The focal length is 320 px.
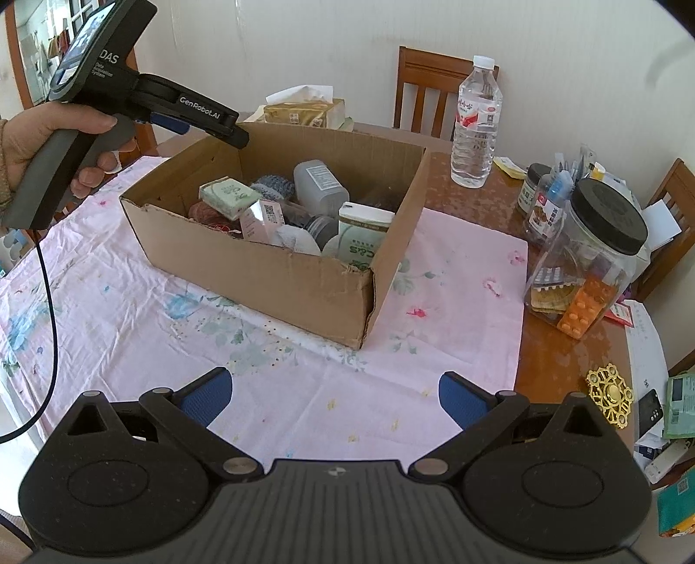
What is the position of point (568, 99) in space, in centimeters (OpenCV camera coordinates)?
(89.4, -76.2, 81.9)

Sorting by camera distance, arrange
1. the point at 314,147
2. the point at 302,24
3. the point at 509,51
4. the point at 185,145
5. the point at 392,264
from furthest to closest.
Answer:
1. the point at 302,24
2. the point at 509,51
3. the point at 185,145
4. the point at 314,147
5. the point at 392,264

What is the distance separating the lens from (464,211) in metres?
0.443

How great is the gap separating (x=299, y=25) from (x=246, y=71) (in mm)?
405

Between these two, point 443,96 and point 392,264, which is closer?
point 392,264

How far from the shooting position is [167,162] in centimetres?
33.3

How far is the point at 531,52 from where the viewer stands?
0.770 metres

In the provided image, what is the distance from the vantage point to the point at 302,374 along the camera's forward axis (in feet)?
0.915

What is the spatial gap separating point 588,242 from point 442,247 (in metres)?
0.186

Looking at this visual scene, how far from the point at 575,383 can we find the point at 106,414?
374mm

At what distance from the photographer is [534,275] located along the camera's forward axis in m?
0.326

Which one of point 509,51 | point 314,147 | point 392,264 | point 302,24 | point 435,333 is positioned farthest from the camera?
point 302,24

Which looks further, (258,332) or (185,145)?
(185,145)

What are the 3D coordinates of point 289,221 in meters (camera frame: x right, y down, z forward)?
(-0.051, -0.084, 0.347)

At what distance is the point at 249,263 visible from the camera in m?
0.256

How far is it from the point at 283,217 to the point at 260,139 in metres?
0.168

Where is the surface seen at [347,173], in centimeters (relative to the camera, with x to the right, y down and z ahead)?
(1.5, -16.3, 40.5)

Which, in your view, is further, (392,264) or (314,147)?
(314,147)

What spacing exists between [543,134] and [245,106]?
1.480 metres

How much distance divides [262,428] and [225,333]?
10.5 cm

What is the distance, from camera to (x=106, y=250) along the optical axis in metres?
0.389

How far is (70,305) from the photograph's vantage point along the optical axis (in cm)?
32.5

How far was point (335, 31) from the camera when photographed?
1029 mm
